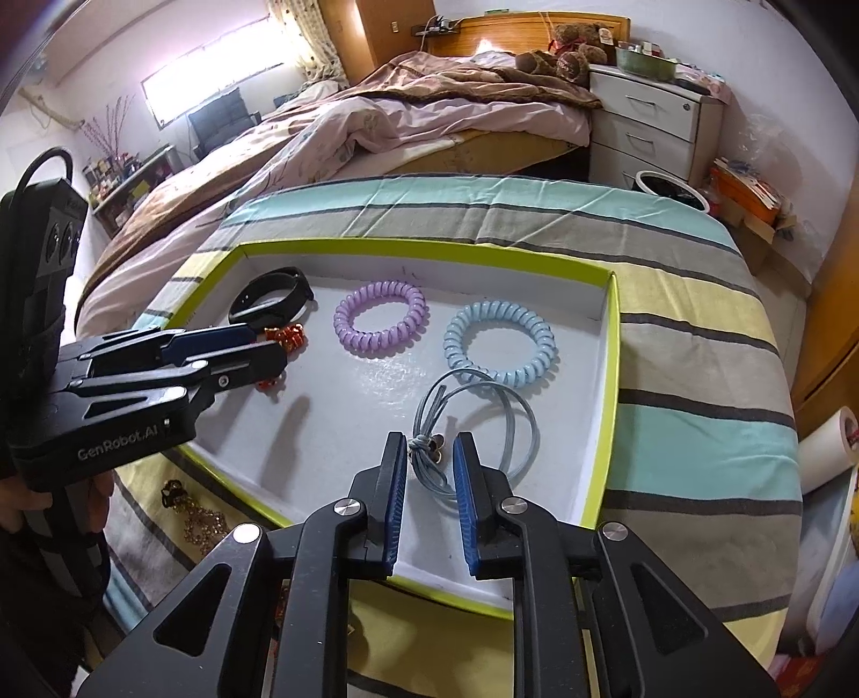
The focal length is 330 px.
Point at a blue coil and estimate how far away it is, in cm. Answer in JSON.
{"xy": [481, 311], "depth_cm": 16.8}
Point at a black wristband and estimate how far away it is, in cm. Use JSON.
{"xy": [278, 311], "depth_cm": 19.1}
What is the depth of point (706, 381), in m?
0.126
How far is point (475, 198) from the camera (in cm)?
25.3
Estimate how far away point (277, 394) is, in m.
0.170
